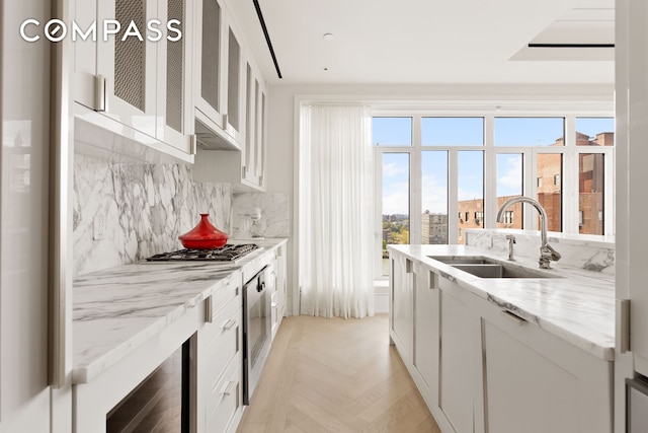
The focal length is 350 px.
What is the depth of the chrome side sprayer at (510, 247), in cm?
212.6
